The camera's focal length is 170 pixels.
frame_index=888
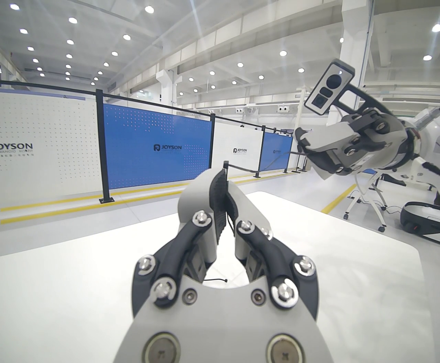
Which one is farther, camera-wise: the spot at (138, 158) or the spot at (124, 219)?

The spot at (138, 158).

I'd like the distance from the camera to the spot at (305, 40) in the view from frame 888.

15.8 feet.

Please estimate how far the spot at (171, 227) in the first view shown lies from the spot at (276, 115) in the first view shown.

20.8 feet.

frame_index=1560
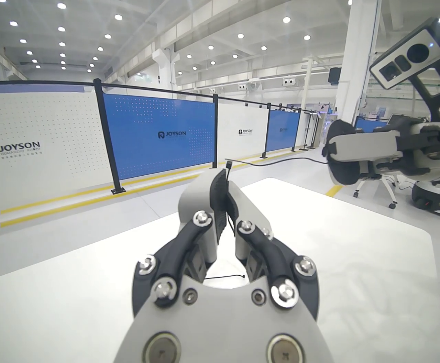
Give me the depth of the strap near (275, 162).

10.7 feet.

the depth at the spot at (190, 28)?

17.3 feet.

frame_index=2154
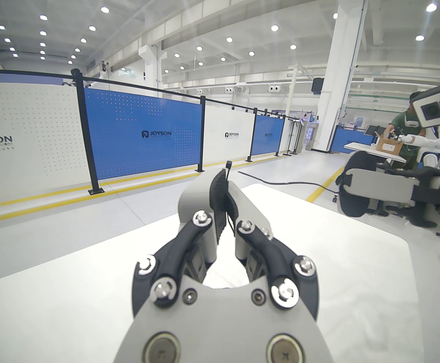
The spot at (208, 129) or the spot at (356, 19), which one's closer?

The spot at (208, 129).

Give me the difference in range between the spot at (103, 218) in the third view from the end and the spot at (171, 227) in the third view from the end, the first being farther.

3.5 feet.

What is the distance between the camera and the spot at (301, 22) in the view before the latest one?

15.2 feet.

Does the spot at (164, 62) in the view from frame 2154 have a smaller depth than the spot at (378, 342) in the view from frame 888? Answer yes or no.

No.

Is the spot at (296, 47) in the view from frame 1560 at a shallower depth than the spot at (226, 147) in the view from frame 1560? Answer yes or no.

No.

